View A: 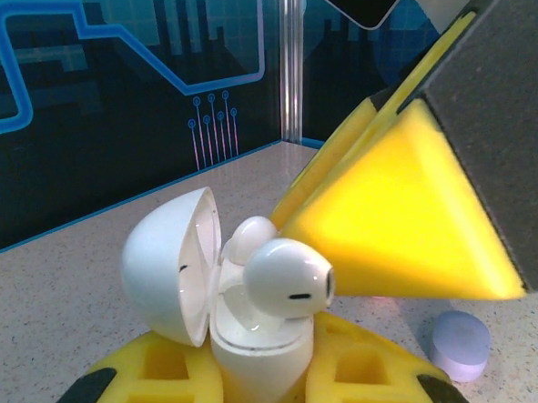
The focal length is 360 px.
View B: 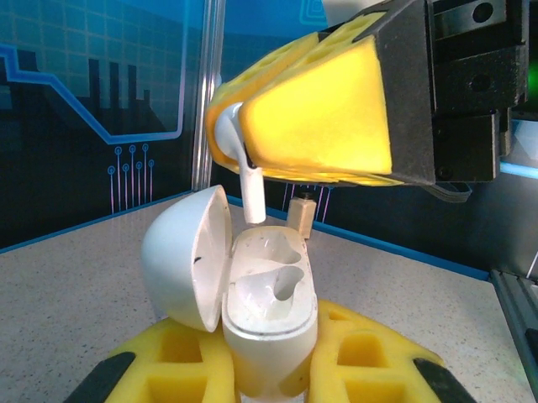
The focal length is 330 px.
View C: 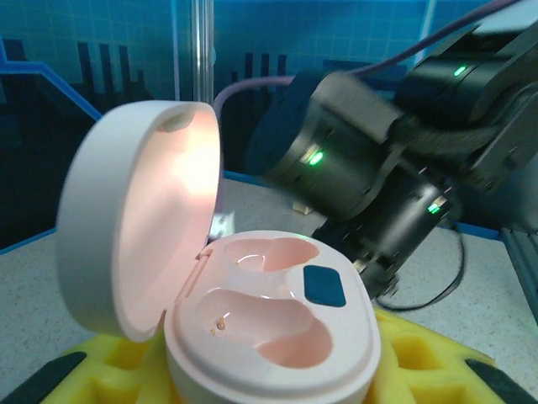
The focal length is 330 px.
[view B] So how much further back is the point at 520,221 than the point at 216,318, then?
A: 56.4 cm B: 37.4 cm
A

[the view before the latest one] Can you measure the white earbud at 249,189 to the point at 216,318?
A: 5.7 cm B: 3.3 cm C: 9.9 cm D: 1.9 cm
B

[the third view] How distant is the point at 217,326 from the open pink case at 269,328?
1.0 cm

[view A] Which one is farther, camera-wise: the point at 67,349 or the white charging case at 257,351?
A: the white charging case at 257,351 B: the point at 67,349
B

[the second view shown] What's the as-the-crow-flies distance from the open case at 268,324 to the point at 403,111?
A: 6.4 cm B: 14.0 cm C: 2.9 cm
A

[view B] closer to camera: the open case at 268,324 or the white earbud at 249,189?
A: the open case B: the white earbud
A

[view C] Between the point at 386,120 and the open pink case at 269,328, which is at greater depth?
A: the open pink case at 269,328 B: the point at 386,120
B

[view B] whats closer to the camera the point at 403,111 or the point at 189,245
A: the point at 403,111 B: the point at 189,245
B

